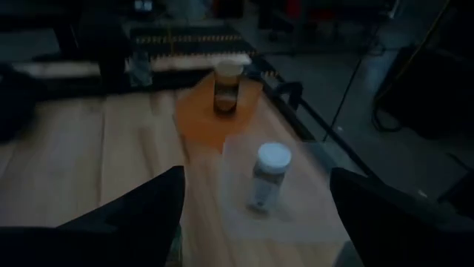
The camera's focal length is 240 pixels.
Is the white-lidded jar near (274, 154) left or right of the gripper, and by how much, in meters?
=> 0.035 m to the right
Tell me how much farther the gripper must advance to line up with the white-lidded jar near (274, 154). Measure in meters.
=> 0.192 m
